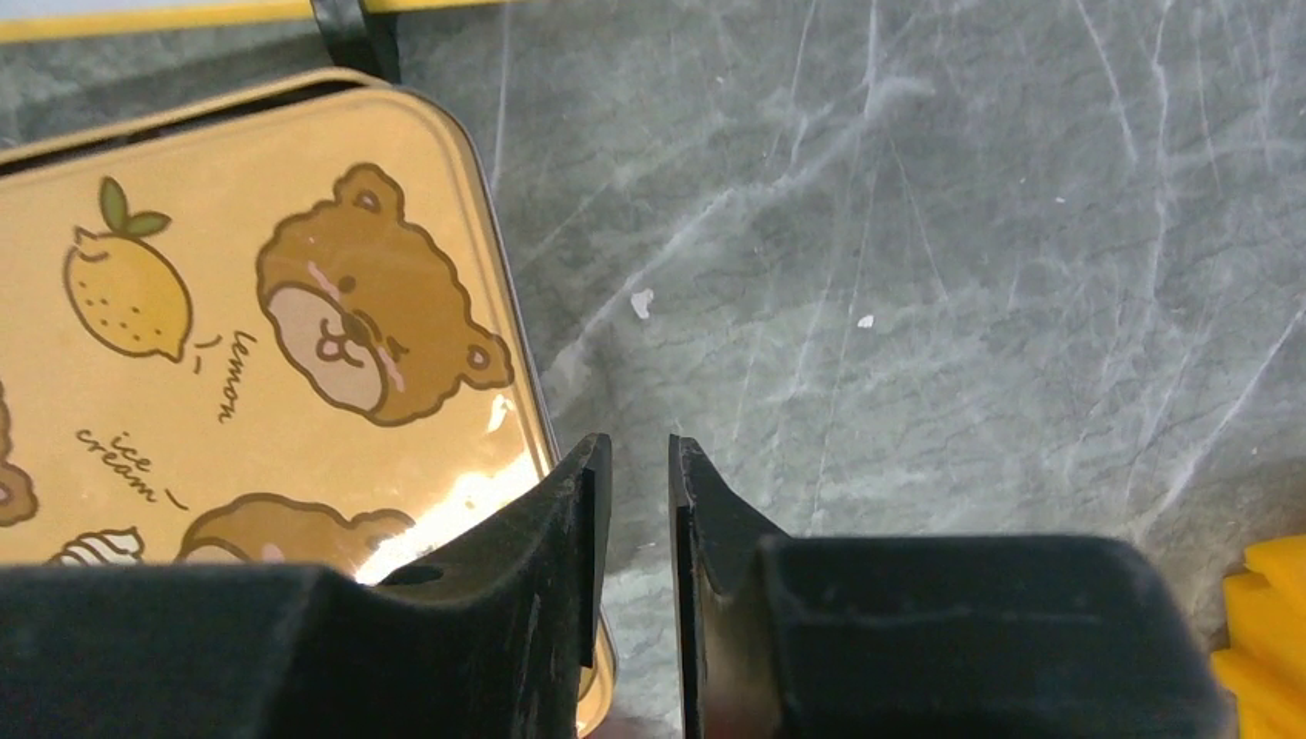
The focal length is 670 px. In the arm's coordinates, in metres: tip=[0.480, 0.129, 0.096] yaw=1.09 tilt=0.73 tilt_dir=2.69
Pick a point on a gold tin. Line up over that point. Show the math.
Gold tin: pixel (270, 388)
Spot straight below the gripper: (657, 387)
Offset right in the image ≈ -0.092 m
Offset up in the image ≈ 0.010 m
Image right, in the arm's axes = (cos(yaw), sin(yaw)) = (cos(1.09), sin(1.09)) = (0.462, 0.887)
Image up, in the arm's axes = (-sin(yaw), cos(yaw)) = (-0.887, 0.462)
Move = offset right · image right + offset up · image up = -0.092 · (0.462, 0.887) + 0.010 · (-0.887, 0.462) = (-0.051, -0.077) m
Target = tip + move = (0.480, 0.129) + (-0.051, -0.077) = (0.429, 0.052) m
Distance to move = √((-0.051)² + (-0.077)²) = 0.092 m
Lined up before the move (within 0.02 m)? 0.092 ≥ 0.02, so no
